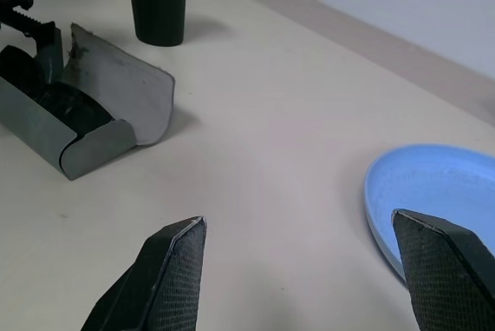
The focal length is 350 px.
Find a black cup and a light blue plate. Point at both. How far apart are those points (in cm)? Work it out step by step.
Black cup: pixel (158, 17), depth: about 41.4 cm
Light blue plate: pixel (470, 188), depth: about 29.1 cm
Difference across the image: about 37.3 cm
Depth difference = 41.4 - 29.1 = 12.3 cm
Straight-line distance = sqrt(difference across the image^2 + depth difference^2) = sqrt(37.3^2 + 12.3^2) = 39.3 cm
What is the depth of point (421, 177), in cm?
28.4
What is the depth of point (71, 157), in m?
0.23
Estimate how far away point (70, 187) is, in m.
0.23
